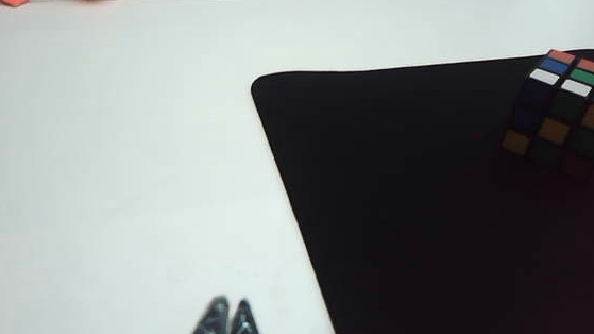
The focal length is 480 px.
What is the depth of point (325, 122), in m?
0.365
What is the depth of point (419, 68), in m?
0.441
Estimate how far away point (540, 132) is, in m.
0.322
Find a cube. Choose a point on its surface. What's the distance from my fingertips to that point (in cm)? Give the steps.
Where the fingertips would meet: at (230, 318), depth ~ 9.5 cm
Cube: at (558, 128), depth ~ 31.3 cm
Ahead = object depth - fingertip depth = 31.3 - 9.5 = 21.8 cm
Right of the fingertips ~ 19.0 cm
Down from the fingertips ~ -3.6 cm
Straight-line distance = sqrt(ahead**2 + right**2 + down**2) = sqrt(21.8**2 + 19.0**2 + (-3.6)**2) = 29.1 cm
